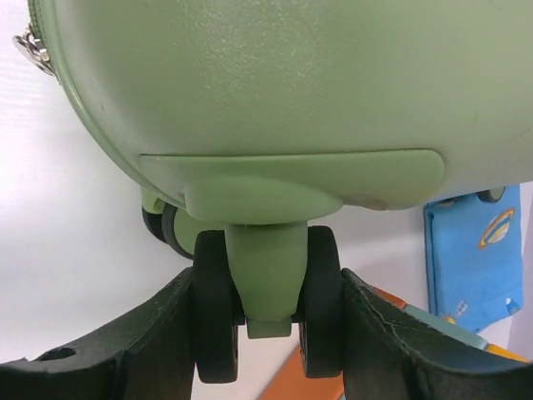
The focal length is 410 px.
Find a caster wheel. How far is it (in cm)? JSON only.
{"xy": [320, 309], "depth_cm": 12.2}
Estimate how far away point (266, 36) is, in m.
0.073
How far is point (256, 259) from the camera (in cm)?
11.4
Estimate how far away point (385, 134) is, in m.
0.084
